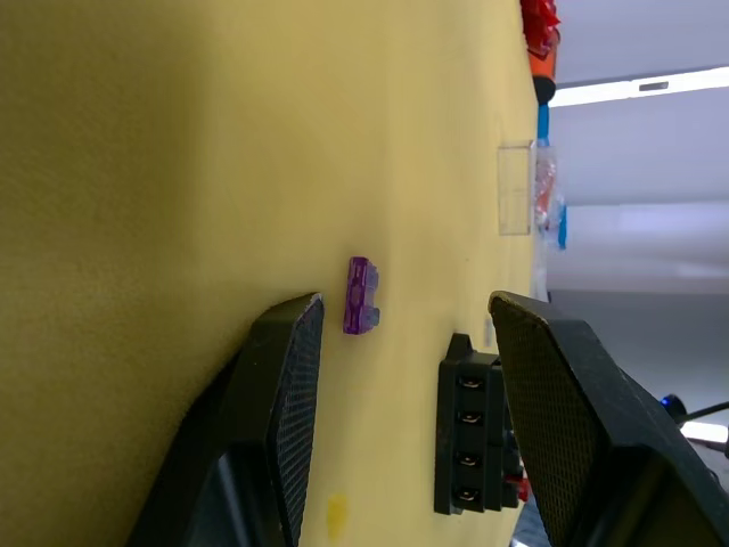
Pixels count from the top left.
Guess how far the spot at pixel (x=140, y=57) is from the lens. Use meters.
approx. 0.061 meters
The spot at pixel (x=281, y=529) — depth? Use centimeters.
approx. 6.9 centimeters
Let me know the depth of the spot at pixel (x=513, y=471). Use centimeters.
approx. 18.9 centimeters
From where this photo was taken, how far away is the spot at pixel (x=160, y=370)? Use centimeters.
approx. 6.4 centimeters
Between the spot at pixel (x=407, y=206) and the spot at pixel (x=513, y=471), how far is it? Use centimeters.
approx. 12.4 centimeters
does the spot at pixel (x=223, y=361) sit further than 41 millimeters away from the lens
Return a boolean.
true
